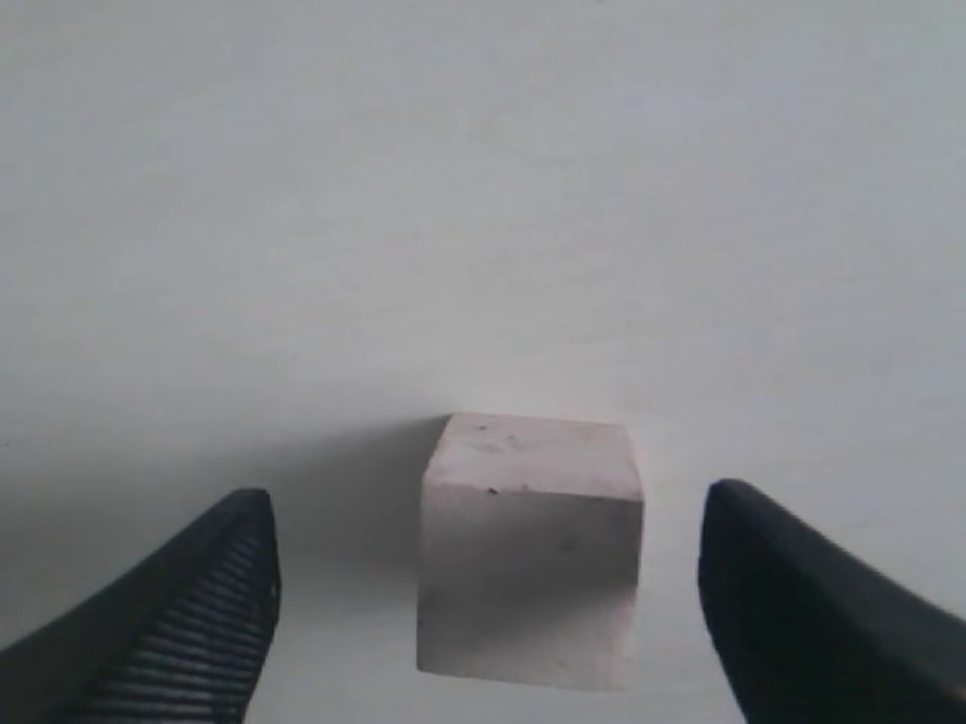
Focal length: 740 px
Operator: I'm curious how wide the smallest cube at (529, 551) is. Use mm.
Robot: 40
